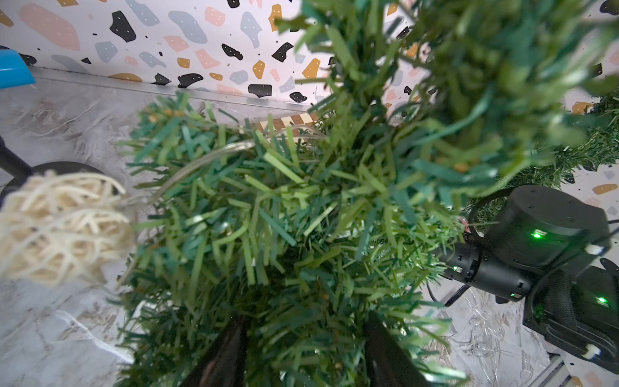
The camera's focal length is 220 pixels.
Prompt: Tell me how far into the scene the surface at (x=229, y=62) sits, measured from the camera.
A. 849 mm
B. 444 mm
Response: B

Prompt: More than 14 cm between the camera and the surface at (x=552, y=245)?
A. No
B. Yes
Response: B

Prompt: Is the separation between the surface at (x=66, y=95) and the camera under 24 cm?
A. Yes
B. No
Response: B

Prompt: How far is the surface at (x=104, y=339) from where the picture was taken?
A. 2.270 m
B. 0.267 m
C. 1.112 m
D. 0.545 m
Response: B

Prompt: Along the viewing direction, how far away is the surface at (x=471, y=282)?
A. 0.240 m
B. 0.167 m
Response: A

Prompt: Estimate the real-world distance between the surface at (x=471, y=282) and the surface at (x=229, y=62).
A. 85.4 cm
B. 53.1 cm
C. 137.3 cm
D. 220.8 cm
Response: B

